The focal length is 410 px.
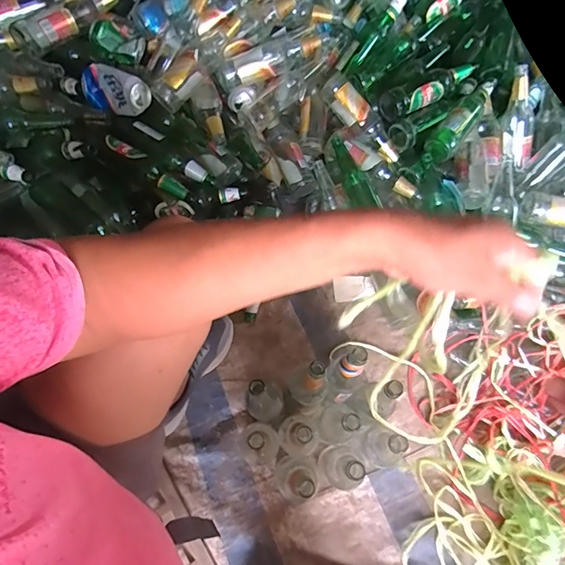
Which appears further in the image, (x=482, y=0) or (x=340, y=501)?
(x=482, y=0)

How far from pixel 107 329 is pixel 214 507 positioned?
58.6 centimetres

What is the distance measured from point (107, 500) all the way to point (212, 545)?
490 mm

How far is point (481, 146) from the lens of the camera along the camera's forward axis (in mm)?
952

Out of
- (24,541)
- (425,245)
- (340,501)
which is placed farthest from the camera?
(340,501)

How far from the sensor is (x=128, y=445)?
17.34 inches

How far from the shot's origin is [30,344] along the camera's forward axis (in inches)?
10.77

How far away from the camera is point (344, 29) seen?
106.6 cm

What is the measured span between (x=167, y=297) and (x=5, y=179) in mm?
816

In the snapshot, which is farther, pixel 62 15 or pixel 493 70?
pixel 493 70

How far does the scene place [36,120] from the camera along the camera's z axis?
2.865 ft

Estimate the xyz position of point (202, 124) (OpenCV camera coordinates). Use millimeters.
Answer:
(-191, -375, 963)

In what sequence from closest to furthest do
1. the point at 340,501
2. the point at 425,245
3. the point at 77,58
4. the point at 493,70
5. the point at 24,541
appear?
the point at 24,541 < the point at 425,245 < the point at 340,501 < the point at 77,58 < the point at 493,70

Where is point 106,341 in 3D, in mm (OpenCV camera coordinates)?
(-148, 49, 339)

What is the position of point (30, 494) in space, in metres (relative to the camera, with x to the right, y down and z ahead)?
(-0.164, 0.138, 0.264)

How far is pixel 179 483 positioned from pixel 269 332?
0.344 metres

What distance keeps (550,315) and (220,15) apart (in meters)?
0.975

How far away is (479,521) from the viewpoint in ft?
2.460

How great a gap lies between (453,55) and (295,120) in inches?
16.50

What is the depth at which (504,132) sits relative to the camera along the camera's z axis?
100.0 centimetres

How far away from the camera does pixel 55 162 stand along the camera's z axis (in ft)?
2.913

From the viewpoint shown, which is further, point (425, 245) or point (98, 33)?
point (98, 33)

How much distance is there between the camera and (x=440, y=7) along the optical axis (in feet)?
3.267
